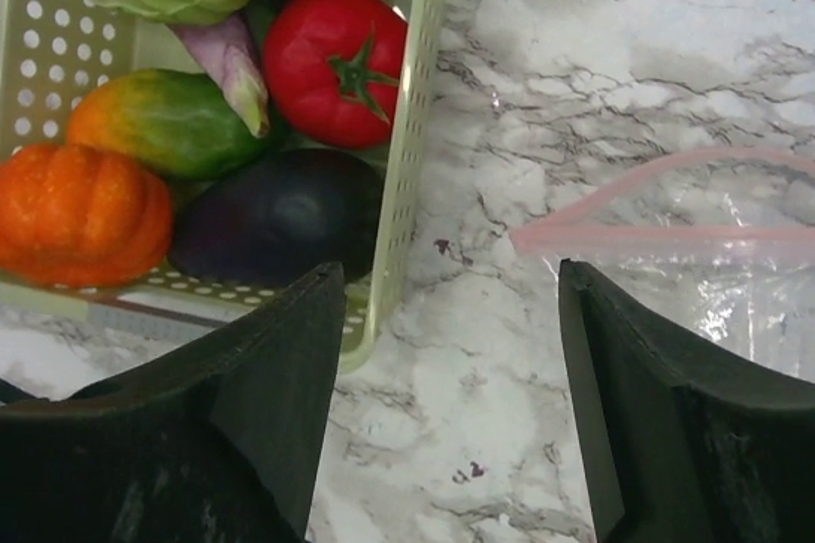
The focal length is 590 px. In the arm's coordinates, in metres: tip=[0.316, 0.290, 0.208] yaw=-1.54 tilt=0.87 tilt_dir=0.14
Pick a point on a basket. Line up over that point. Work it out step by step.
Basket: pixel (61, 45)
Spot straight below the gripper: (512, 231)
Offset right in the picture ≈ -0.235 m
Offset up in the picture ≈ 0.104 m
Picture right, in the arm's axes = (cos(yaw), sin(yaw)) = (cos(-1.54), sin(-1.54)) = (0.031, -1.000)
Picture up, in the arm's axes = (-sin(yaw), cos(yaw)) = (1.000, 0.031)
Move = offset right * picture right + offset up * picture up = -0.235 * (0.031, -1.000) + 0.104 * (1.000, 0.031) = (0.097, 0.238) m
Target = tip + move = (0.316, 0.290) + (0.097, 0.238) = (0.413, 0.528) m
Distance to move = sqrt(0.097^2 + 0.238^2) = 0.257 m
Lined up to begin with (within 0.02 m)? 0.257 >= 0.02, so no
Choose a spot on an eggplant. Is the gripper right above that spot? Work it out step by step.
Eggplant: pixel (300, 209)
Spot straight below the gripper: (512, 231)
Offset right in the picture ≈ -0.093 m
Offset up in the picture ≈ 0.015 m
Picture right, in the arm's axes = (cos(yaw), sin(yaw)) = (cos(-1.54), sin(-1.54)) = (0.031, -1.000)
Picture up, in the arm's axes = (-sin(yaw), cos(yaw)) = (1.000, 0.031)
Move = offset right * picture right + offset up * picture up = -0.093 * (0.031, -1.000) + 0.015 * (1.000, 0.031) = (0.012, 0.093) m
Target = tip + move = (0.316, 0.290) + (0.012, 0.093) = (0.328, 0.383) m
Distance to move = sqrt(0.012^2 + 0.093^2) = 0.094 m
Lined up (within 0.02 m)? 0.094 >= 0.02, so no
